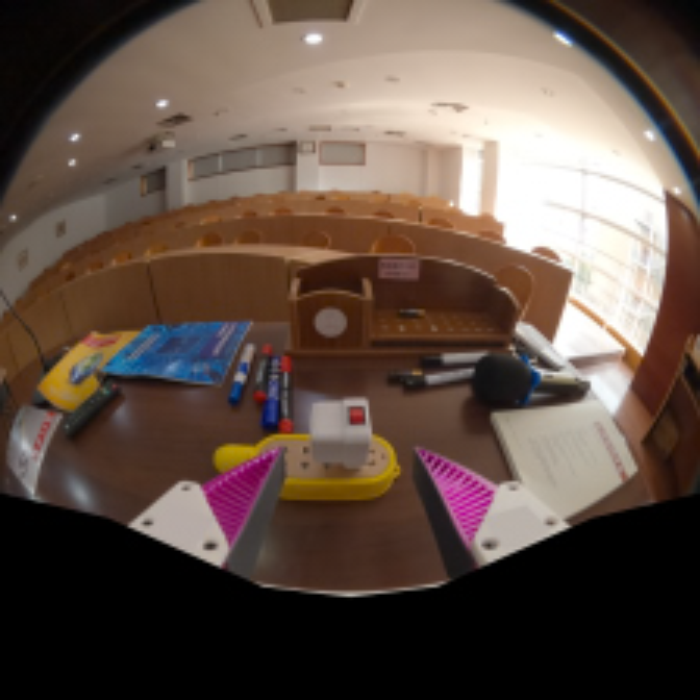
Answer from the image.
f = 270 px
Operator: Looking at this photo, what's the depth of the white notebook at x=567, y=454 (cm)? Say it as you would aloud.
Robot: twenty-five centimetres
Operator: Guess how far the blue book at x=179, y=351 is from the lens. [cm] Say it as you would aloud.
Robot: forty-three centimetres
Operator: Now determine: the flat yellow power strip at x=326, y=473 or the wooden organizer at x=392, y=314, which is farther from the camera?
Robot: the wooden organizer
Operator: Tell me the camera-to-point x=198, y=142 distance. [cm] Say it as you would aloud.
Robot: three hundred forty-six centimetres
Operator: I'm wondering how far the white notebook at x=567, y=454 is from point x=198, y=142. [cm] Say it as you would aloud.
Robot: six hundred nineteen centimetres
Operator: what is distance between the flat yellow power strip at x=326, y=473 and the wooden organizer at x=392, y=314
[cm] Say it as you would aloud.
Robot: thirty-four centimetres
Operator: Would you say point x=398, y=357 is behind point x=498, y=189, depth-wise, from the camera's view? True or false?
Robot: false
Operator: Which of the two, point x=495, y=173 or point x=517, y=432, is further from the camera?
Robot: point x=495, y=173
